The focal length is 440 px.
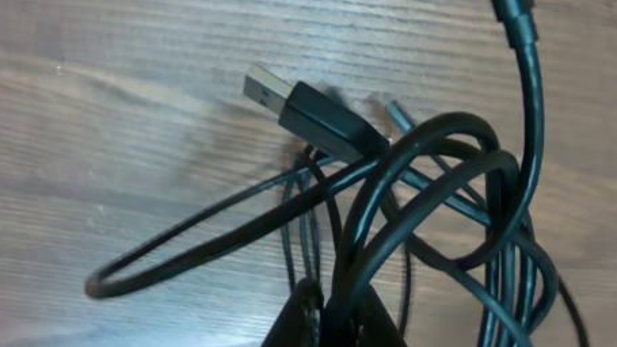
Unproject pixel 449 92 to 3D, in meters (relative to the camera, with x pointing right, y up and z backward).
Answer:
(0.100, 0.057, -0.303)

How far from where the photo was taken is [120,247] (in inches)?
11.57

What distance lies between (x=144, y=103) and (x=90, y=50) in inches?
1.69

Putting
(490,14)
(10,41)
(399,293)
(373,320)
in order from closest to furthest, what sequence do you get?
(373,320), (10,41), (490,14), (399,293)

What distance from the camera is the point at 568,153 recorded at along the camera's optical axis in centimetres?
32.6

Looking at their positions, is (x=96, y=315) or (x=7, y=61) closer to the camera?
(x=7, y=61)

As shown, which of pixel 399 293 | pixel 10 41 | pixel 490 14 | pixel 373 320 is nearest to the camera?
pixel 373 320

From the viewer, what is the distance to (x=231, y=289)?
0.31 m

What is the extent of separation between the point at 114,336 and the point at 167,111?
0.500ft

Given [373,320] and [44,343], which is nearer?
[373,320]

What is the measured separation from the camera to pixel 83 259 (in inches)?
11.52

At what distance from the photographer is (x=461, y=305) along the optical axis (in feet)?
1.11

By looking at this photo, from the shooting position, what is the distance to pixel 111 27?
26.8 centimetres

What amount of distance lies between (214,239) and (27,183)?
11.6 cm

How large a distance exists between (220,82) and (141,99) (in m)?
0.05

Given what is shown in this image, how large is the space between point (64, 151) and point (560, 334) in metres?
0.40

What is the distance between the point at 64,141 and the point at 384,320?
26.1cm

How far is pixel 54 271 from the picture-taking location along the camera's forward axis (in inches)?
11.48

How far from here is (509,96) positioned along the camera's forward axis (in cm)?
31.0

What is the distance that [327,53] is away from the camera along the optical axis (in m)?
0.29

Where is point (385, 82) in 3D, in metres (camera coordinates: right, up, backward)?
(0.053, 0.063, -0.296)

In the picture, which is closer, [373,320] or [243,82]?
[373,320]

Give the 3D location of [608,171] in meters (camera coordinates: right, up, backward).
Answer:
(0.240, 0.001, -0.333)
